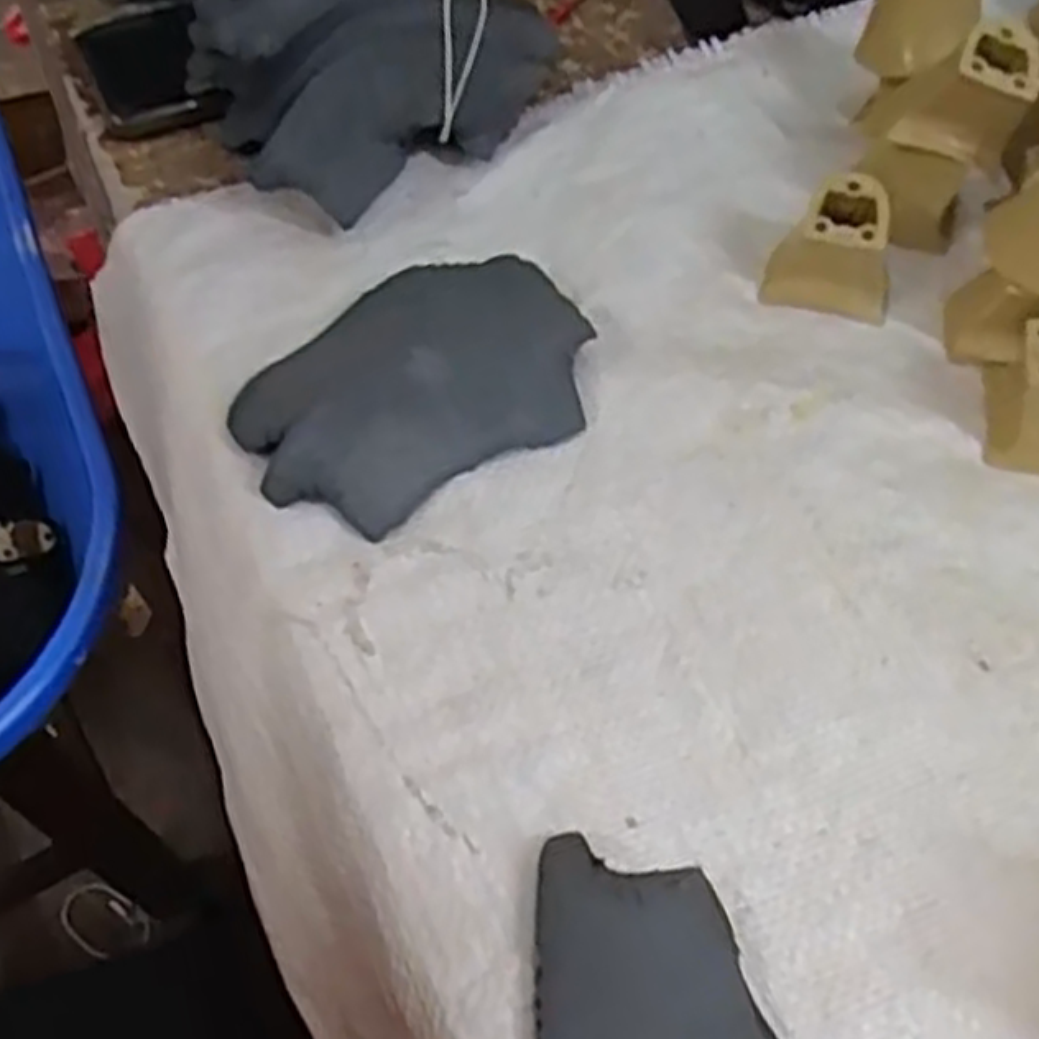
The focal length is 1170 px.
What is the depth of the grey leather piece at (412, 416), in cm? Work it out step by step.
Opposite edges: (260, 487), (583, 314)
Physical size: about 12.5 cm
Apparent size = sqrt((583 - 260)^2 + (487 - 314)^2) = 366 px
Depth = focal length * physical size / apparent size = 1170 * 12.5 / 366 = 40.0 cm
